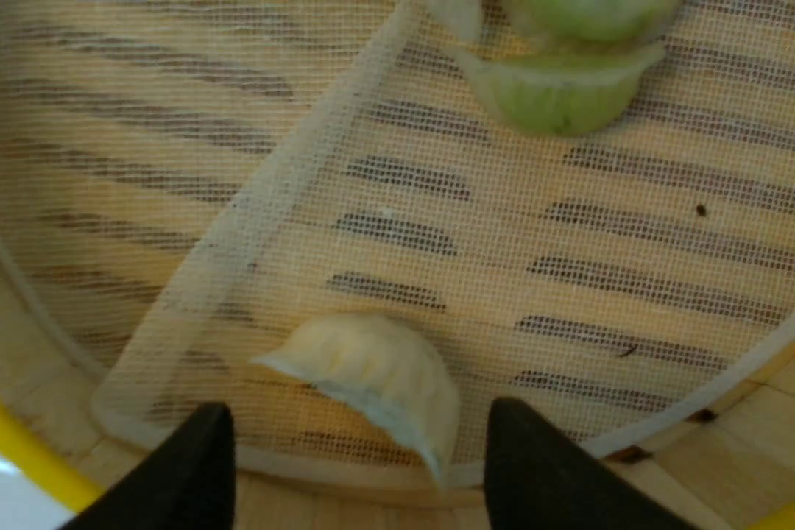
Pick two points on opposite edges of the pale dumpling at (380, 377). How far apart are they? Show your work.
True size ≈ 4.6 cm
Endpoints: (301, 324), (457, 428)
Size in pixels = √((457 − 301)² + (428 − 324)²) = 187 px
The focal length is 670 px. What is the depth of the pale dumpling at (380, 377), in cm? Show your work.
Distance = focal length × true size / size in pixels = 670 × 4.6 / 187 = 16.5 cm
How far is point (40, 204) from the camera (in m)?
0.161
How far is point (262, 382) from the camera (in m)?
0.168
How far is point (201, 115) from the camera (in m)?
0.161
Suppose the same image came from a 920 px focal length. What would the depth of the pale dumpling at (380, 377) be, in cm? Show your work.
Distance = focal length × true size / size in pixels = 920 × 4.6 / 187 = 22.6 cm
